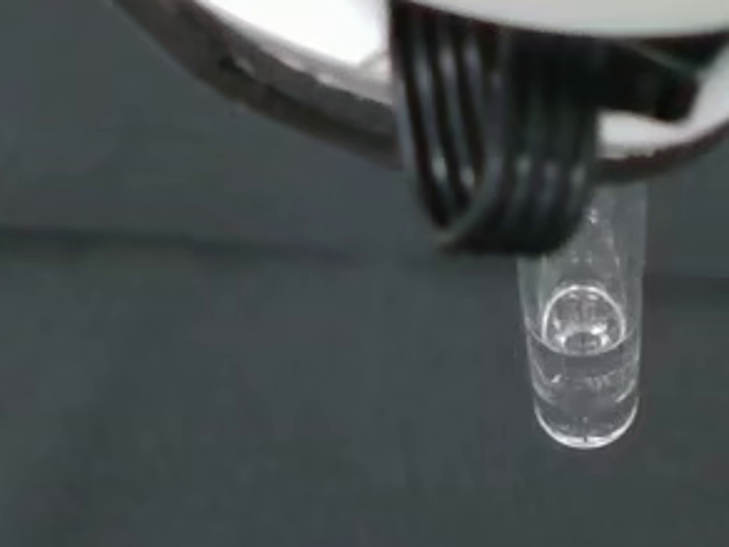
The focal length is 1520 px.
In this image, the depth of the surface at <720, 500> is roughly four hundred twenty-three millimetres.
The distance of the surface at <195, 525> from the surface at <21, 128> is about one hundred ninety-eight millimetres.
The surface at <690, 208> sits five hundred four millimetres from the camera.
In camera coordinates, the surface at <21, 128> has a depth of five hundred sixty-seven millimetres.
